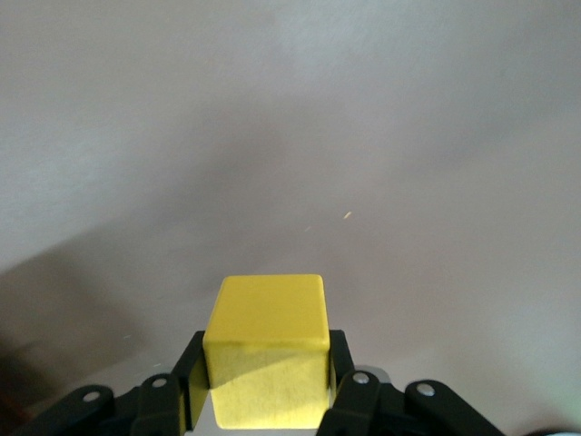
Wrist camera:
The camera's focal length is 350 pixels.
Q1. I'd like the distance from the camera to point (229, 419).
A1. approx. 0.143 m

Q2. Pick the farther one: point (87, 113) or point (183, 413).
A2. point (87, 113)

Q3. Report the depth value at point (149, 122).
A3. approx. 0.336 m

